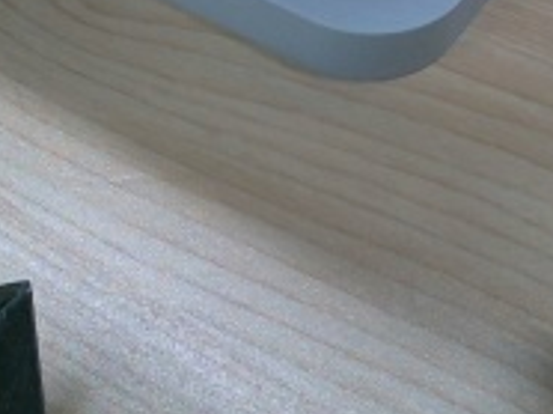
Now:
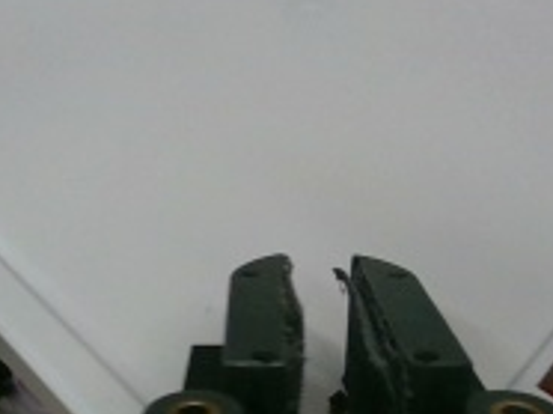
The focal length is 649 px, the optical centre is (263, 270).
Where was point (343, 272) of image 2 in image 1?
moved
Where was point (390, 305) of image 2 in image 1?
on the gripper
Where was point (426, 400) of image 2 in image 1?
on the gripper
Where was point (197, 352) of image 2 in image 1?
on the gripper
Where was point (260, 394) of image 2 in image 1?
on the gripper
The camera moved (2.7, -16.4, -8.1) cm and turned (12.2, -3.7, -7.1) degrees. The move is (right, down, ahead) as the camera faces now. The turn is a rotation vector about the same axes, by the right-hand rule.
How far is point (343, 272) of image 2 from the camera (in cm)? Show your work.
In image 1: it moved, so can't triangulate
Depth ≈ 11.0 cm
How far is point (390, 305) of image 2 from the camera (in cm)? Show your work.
In image 1: it moves with the camera, so can't triangulate
Depth ≈ 8.5 cm
